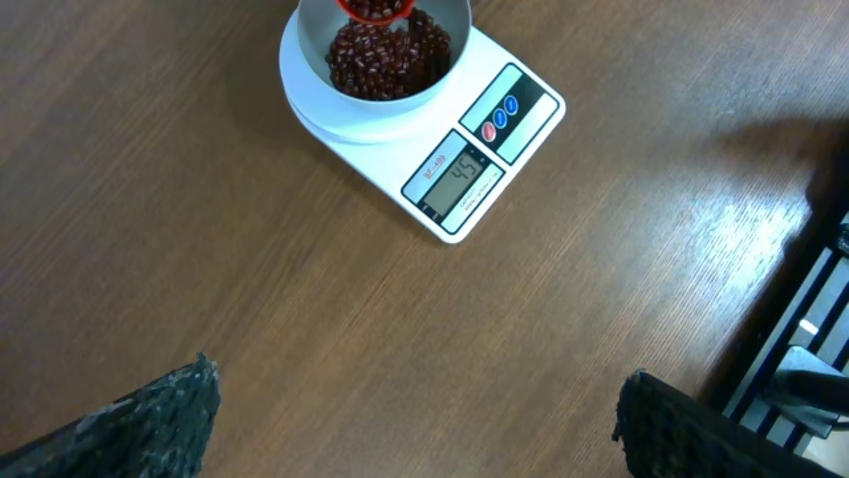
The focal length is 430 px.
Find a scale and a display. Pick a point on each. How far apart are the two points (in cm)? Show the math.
Scale: pixel (441, 153), depth ≈ 34.2 cm
Display: pixel (458, 178), depth ≈ 34.2 cm
Difference in the image plane ≈ 2.4 cm
Depth difference = 34.2 - 34.2 = 0.0 cm
Distance = √(difference in the image plane² + depth difference²) = √(2.4² + 0.0²) = 2.4 cm
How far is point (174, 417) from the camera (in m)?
0.079
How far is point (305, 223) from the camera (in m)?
0.359
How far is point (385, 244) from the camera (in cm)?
35.5
